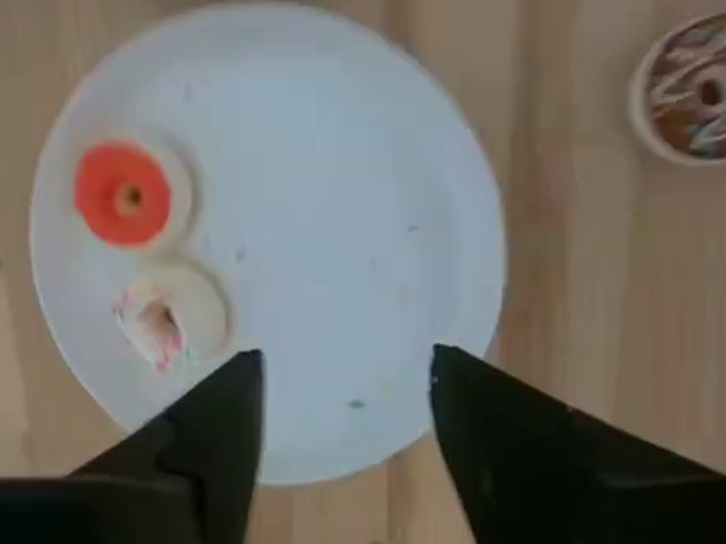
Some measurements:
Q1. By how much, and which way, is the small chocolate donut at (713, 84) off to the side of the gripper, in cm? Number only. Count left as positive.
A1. -13.4

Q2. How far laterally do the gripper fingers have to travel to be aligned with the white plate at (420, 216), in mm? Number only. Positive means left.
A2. -40

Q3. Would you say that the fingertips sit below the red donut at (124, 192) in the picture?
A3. Yes

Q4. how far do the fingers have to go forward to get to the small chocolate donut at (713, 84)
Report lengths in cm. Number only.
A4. 9.2

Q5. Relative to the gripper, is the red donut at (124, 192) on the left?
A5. Yes

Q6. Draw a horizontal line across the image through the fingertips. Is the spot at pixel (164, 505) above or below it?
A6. Below

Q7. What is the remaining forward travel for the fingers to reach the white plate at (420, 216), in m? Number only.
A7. 0.106

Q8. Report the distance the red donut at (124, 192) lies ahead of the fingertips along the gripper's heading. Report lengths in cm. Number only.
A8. 11.8

